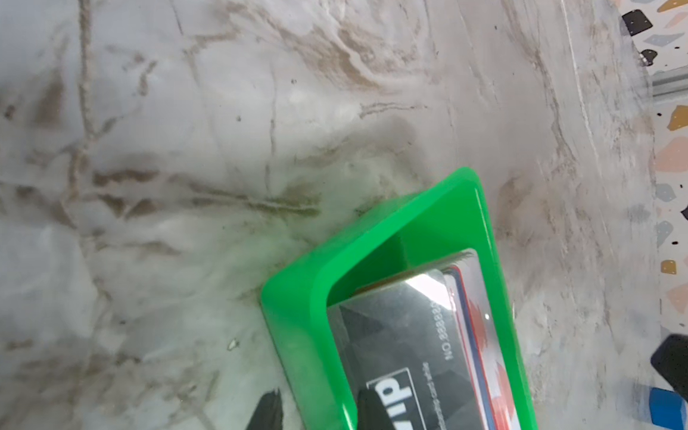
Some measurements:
Question: From where this photo was taken, how far away is the point at <411, 352>?
1: 28.0 cm 2: 7.0 cm 3: 14.0 cm
Answer: 3

Question: How far does the point at <634, 206> sit from the point at <682, 349>?
1: 94.1 cm 2: 46.1 cm 3: 192.2 cm 4: 392.7 cm
Answer: 2

Question: How much farther off is the point at <572, 155> than the point at <54, 10>?
1: 28.1 cm 2: 15.0 cm
Answer: 1

Question: Give me the range from the camera to the point at <28, 173>.
1: 2.9 cm 2: 5.1 cm 3: 1.6 cm 4: 9.1 cm
Answer: 4

Question: What is the distance between the camera and the point at <634, 206>?
1: 116.4 cm 2: 53.7 cm
Answer: 2

Question: The point at <682, 349> — depth?
1: 15.3 cm 2: 9.9 cm
Answer: 1

